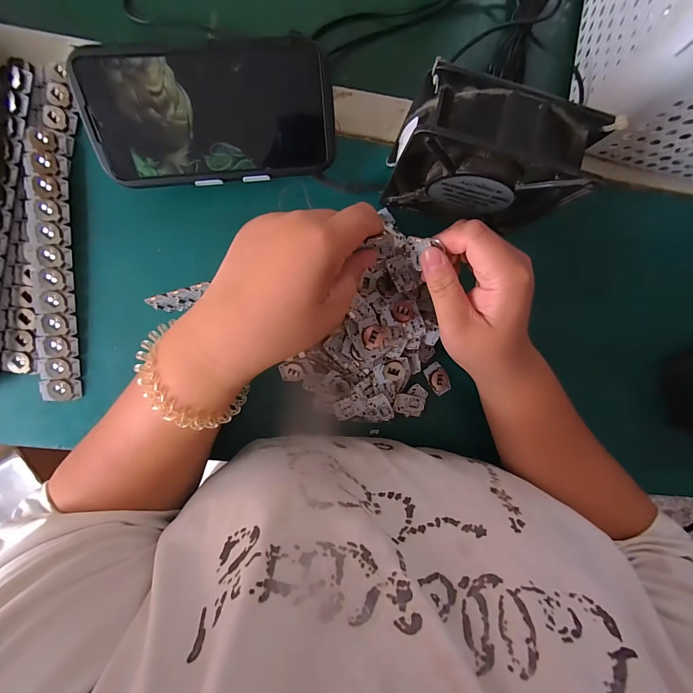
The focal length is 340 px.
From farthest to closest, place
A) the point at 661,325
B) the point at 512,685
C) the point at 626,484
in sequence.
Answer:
the point at 661,325 → the point at 626,484 → the point at 512,685

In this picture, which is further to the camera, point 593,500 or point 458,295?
point 593,500

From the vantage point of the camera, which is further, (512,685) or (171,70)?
(171,70)

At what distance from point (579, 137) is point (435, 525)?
259 mm

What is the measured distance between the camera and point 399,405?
30.2 centimetres

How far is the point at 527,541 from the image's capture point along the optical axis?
19.5cm

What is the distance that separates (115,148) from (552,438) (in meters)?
0.400

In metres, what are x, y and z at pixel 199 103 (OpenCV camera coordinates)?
(-0.105, -0.174, 0.240)

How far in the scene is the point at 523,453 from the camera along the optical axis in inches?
10.55

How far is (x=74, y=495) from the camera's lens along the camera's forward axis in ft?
0.705

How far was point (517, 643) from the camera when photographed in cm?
15.8

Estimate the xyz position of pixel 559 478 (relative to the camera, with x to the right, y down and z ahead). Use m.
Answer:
(0.163, 0.101, 0.257)

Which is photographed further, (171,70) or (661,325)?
(661,325)

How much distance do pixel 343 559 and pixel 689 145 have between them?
417 millimetres

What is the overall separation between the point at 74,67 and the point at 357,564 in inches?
13.96

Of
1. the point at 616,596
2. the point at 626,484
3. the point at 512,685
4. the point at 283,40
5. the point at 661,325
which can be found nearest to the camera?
the point at 512,685

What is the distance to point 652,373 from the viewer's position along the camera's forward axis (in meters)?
0.345

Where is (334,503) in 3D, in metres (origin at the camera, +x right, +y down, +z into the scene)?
(-0.007, 0.093, 0.199)

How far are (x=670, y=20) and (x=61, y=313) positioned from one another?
47.9 centimetres

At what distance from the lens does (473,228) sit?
200mm

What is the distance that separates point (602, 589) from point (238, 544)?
19.6 centimetres

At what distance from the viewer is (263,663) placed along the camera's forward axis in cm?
13.6

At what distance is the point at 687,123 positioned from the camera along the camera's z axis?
262mm
